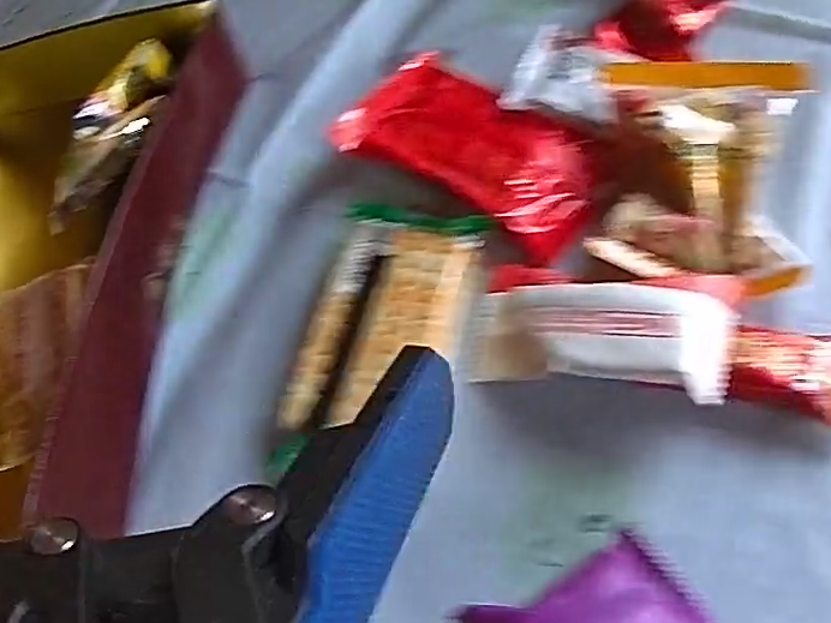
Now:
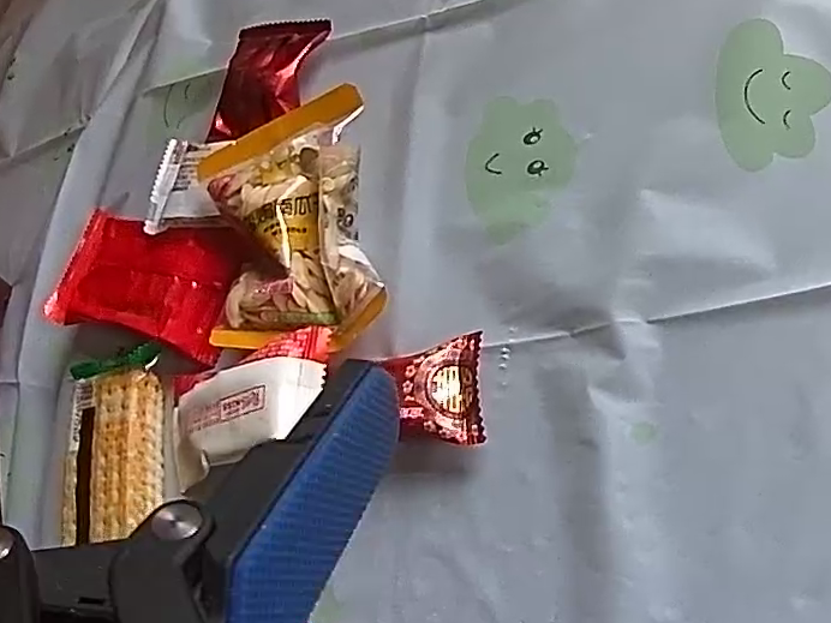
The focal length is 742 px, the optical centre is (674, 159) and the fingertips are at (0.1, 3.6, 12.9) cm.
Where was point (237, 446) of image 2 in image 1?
[616, 363]
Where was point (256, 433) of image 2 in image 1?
[651, 359]
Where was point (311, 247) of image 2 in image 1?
[721, 198]
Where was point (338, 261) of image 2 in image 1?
[753, 223]
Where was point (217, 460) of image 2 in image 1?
[576, 369]
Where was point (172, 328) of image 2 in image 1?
[520, 212]
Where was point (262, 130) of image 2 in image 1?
[681, 65]
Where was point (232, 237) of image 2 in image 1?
[612, 149]
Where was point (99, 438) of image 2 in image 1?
[388, 292]
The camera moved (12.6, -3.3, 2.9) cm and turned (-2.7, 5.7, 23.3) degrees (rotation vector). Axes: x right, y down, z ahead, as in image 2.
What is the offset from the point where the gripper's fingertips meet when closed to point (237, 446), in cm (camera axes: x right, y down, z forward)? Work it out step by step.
Match in image 1: (616, 363)
Lens distortion: too large to triangulate
Depth by eye ≈ 19.4 cm
Right of the camera ≈ -14.0 cm
Down from the camera ≈ 9.2 cm
Offset = (right, down, depth) - fingertips = (-14.0, 9.2, 19.4) - (0.1, 3.6, 12.9) = (-14.1, 5.6, 6.5) cm
Would the fingertips close on that exact spot? no
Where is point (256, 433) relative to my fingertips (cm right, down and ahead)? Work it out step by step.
Match in image 1: (651, 359)
Lens distortion: too large to triangulate
Depth by eye ≈ 19.4 cm
Right of the camera ≈ -13.1 cm
Down from the camera ≈ 8.6 cm
Offset = (right, down, depth) - fingertips = (-13.1, 8.6, 19.4) - (0.1, 3.6, 12.9) = (-13.2, 5.0, 6.5) cm
Would the fingertips close on that exact spot? no
